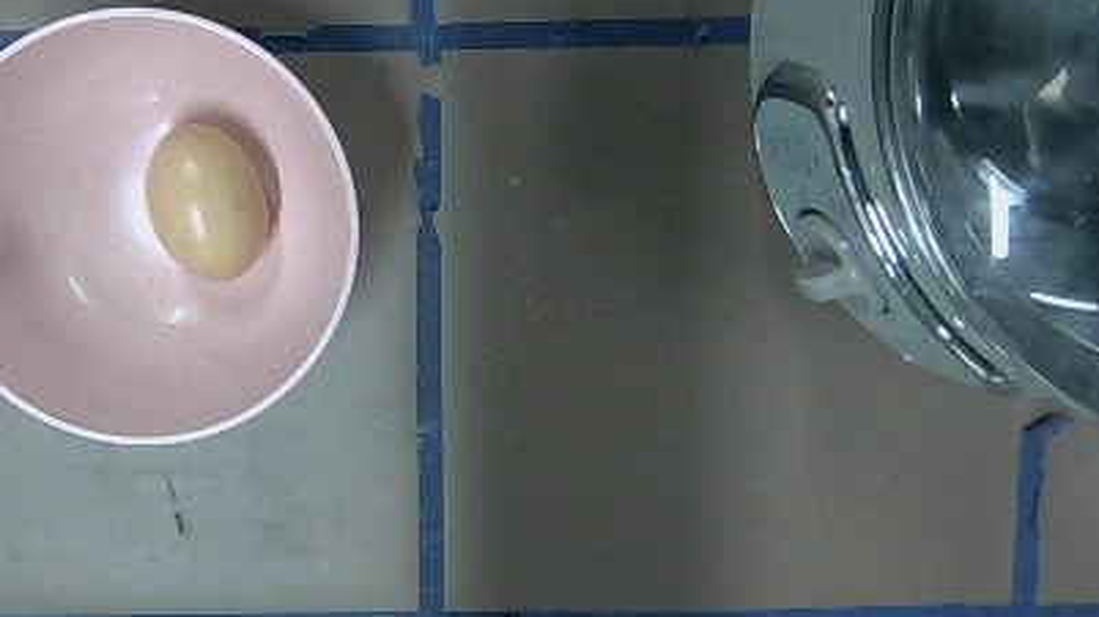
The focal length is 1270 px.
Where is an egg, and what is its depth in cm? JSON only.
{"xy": [209, 198], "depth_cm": 45.9}
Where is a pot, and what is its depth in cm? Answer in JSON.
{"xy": [818, 124], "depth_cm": 38.5}
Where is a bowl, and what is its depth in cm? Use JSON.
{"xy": [50, 289], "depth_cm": 48.4}
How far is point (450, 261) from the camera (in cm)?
49.6
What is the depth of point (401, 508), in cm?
51.1
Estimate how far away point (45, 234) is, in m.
0.485
